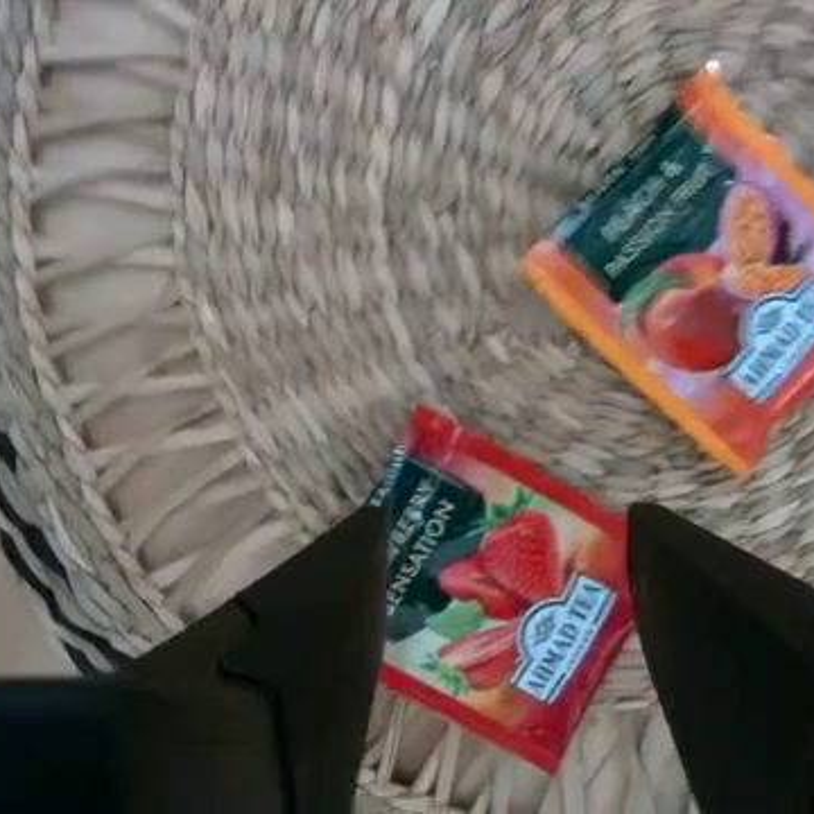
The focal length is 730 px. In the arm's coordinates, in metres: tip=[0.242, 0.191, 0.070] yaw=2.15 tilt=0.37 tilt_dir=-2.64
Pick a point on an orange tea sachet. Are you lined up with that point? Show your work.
Orange tea sachet: pixel (704, 267)
Going straight down, the gripper lands at: (481, 499)
Offset right in the picture: about 0.051 m
Offset up in the picture: about 0.054 m
Picture right, in the arm's axes = (cos(yaw), sin(yaw)) = (cos(2.15), sin(2.15)) = (-0.547, 0.837)
Picture up, in the arm's axes = (-sin(yaw), cos(yaw)) = (-0.837, -0.547)
Move = offset right * picture right + offset up * picture up = 0.051 * (-0.547, 0.837) + 0.054 * (-0.837, -0.547) = (-0.073, 0.013) m
Goal = tip + move = (0.242, 0.191) + (-0.073, 0.013) = (0.169, 0.204) m
Length of the move = sqrt((-0.073)^2 + 0.013^2) = 0.074 m
Lined up (within 0.02 m)? 0.074 >= 0.02, so no
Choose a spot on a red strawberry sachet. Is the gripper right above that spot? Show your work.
Red strawberry sachet: pixel (509, 602)
Going straight down, the gripper lands at: (481, 499)
Offset right in the picture: about 0.007 m
Offset up in the picture: about -0.025 m
Picture right, in the arm's axes = (cos(yaw), sin(yaw)) = (cos(2.15), sin(2.15)) = (-0.547, 0.837)
Picture up, in the arm's axes = (-sin(yaw), cos(yaw)) = (-0.837, -0.547)
Move = offset right * picture right + offset up * picture up = 0.007 * (-0.547, 0.837) + (-0.025) * (-0.837, -0.547) = (0.017, 0.020) m
Goal = tip + move = (0.242, 0.191) + (0.017, 0.020) = (0.259, 0.211) m
Length of the move = sqrt(0.017^2 + 0.020^2) = 0.026 m
Lined up (within 0.02 m)? 0.026 >= 0.02, so no
